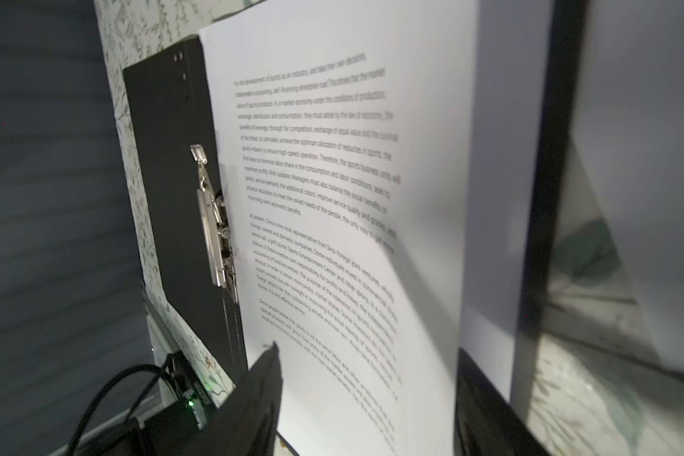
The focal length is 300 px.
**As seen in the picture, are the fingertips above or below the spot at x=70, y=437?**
above

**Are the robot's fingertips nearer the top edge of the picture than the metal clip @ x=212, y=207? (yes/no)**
no

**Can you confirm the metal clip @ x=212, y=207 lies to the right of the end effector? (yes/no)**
no

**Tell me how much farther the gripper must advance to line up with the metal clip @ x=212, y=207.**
5.0 in

